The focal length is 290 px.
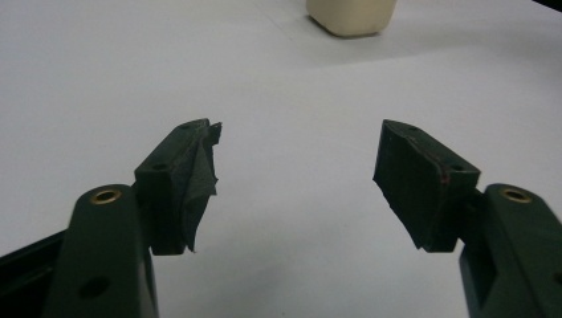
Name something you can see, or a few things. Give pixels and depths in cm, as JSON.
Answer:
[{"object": "cup", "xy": [351, 15], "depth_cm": 29.4}]

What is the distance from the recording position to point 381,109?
232 millimetres

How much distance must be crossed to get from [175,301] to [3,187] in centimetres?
11.0

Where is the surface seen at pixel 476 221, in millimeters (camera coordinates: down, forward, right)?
(16, 74, 51)

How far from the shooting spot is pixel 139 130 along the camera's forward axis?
18.3 cm

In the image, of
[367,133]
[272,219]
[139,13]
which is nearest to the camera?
[272,219]

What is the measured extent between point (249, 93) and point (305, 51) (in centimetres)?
9.6

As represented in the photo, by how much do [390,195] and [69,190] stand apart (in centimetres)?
15.6

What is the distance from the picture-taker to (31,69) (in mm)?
214

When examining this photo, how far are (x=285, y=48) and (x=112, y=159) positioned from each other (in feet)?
0.63

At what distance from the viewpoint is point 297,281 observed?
0.13 metres

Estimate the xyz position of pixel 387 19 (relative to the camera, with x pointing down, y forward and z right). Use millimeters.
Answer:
(-157, 320, 119)

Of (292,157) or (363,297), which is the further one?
(292,157)

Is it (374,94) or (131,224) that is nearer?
(131,224)

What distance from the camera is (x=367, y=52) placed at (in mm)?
301

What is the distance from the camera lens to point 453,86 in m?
0.27

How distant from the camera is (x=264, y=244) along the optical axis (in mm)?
140

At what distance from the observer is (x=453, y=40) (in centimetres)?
35.5
